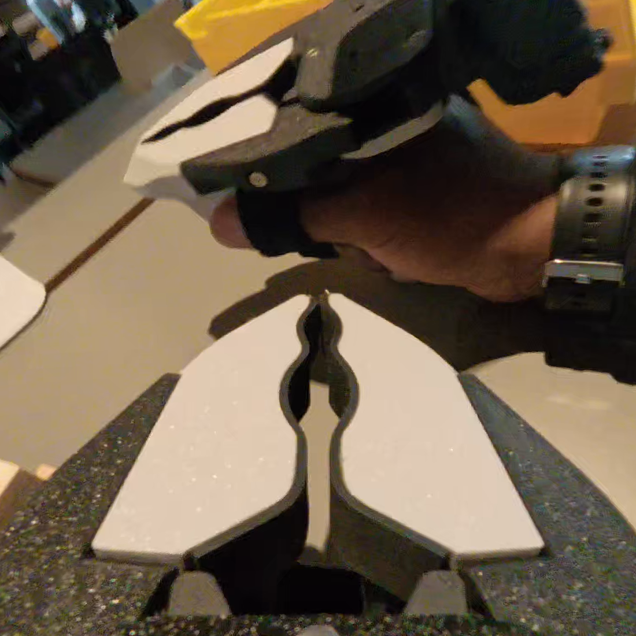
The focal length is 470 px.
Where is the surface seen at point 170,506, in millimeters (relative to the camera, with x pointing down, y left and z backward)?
(29, 22, -69)

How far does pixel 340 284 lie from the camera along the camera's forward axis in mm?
265

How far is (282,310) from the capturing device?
0.119m

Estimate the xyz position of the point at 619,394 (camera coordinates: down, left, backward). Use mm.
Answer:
(30, -114, -174)

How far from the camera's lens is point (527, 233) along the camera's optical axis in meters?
0.168

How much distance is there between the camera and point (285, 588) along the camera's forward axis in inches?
6.63

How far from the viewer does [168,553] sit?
6.2cm

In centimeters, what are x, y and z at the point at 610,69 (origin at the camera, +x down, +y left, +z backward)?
(-11.9, -14.1, -23.1)

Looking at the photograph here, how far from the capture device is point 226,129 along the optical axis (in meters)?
0.173

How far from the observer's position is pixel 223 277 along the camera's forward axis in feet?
1.008

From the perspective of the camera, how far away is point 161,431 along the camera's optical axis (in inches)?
3.22

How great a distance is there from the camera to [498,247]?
17.3 centimetres
